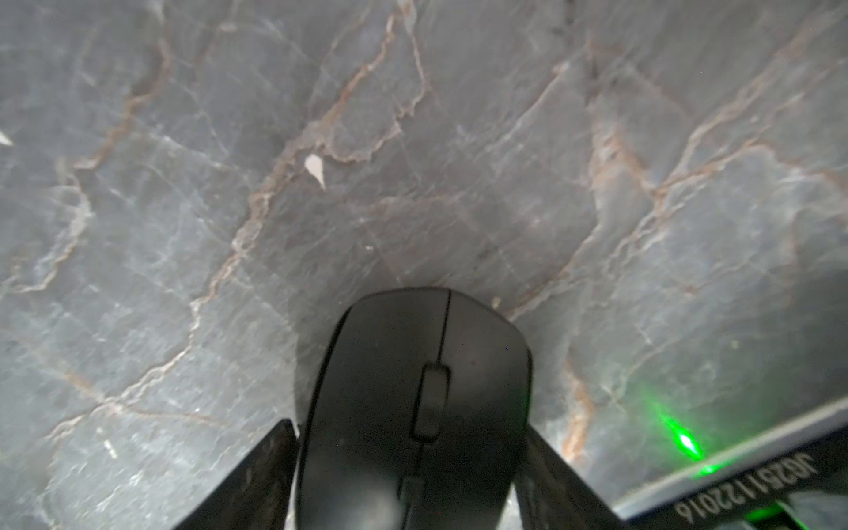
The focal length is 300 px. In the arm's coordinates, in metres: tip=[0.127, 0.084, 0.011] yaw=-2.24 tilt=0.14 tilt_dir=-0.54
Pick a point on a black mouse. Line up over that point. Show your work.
Black mouse: at (413, 390)
Going straight down, the gripper lands at: (410, 434)
Error right in the image ≈ 0.000 m
Error up in the image ≈ 0.027 m
Image right, in the arm's axes = (cos(yaw), sin(yaw)) = (cos(-2.24), sin(-2.24)) = (-0.620, -0.784)
Image up, in the arm's axes = (-sin(yaw), cos(yaw)) = (0.784, -0.620)
Move = error right * image right + error up * image up = 0.000 * (-0.620, -0.784) + 0.027 * (0.784, -0.620) = (0.021, -0.017) m
Target = tip + move = (0.127, 0.084) + (0.021, -0.017) = (0.148, 0.067) m
Distance to move = sqrt(0.021^2 + (-0.017)^2) = 0.027 m
Lined up to begin with (within 0.02 m)? 0.027 >= 0.02, so no
